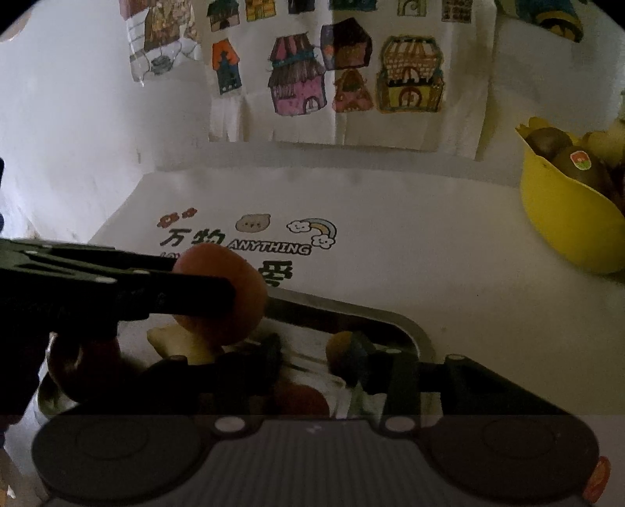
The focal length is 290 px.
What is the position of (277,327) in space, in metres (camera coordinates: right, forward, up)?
(-0.026, 0.203, -0.040)

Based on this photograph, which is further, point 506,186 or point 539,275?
point 506,186

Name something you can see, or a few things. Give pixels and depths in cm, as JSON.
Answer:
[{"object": "small orange", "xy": [338, 351], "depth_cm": 13.0}, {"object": "metal tray", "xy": [406, 332], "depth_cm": 17.2}]

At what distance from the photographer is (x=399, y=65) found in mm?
263

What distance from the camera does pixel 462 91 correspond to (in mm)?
263

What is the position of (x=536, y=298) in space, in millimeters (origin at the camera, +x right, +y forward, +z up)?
(189, 191, -23)

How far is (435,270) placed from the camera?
22.9cm

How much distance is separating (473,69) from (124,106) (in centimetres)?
54.6

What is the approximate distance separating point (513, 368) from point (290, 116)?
0.369 m

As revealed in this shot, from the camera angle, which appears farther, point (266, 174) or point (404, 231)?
point (266, 174)

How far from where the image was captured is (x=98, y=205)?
56.9 cm

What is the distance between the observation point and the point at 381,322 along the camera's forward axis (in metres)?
0.180

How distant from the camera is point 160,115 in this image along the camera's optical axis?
375mm

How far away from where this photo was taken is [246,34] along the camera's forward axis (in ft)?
0.878

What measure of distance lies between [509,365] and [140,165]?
0.621 m

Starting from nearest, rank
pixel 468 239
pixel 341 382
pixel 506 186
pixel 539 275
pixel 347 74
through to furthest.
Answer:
pixel 341 382, pixel 539 275, pixel 468 239, pixel 347 74, pixel 506 186

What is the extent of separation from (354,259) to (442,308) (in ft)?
0.282

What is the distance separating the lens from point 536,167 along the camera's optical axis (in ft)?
0.662
